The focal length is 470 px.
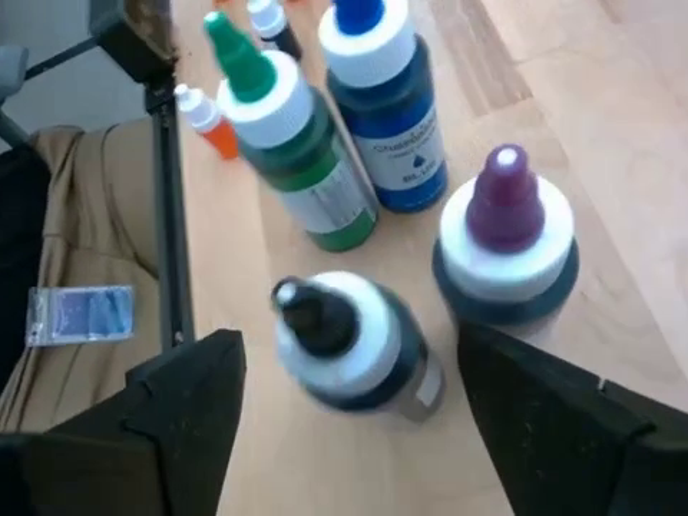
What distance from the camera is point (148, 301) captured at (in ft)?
1.71

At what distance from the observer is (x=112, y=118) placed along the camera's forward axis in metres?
1.57

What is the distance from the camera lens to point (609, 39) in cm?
22.2

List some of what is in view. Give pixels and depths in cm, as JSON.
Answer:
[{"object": "black-capped bottle", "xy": [353, 344], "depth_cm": 10.8}]

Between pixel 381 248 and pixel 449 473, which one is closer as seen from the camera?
pixel 449 473

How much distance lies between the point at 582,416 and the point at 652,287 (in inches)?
5.45

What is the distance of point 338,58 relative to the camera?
13.9 cm

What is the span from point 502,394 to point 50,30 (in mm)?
2473

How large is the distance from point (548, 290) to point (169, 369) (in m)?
0.08

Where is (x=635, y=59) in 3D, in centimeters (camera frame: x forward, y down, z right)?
(21.5, -8.8, 12.8)

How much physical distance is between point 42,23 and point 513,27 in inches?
95.65

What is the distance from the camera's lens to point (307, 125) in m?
0.15

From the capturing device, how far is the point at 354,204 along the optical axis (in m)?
0.19

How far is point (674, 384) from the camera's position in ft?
0.54

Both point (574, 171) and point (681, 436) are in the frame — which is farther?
point (574, 171)

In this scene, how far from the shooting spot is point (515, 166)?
0.08 metres

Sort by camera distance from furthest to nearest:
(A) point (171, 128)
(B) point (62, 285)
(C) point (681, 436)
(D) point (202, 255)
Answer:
(B) point (62, 285) > (A) point (171, 128) > (D) point (202, 255) > (C) point (681, 436)

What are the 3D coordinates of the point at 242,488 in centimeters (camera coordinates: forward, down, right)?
(19.0, 9.6, -4.2)
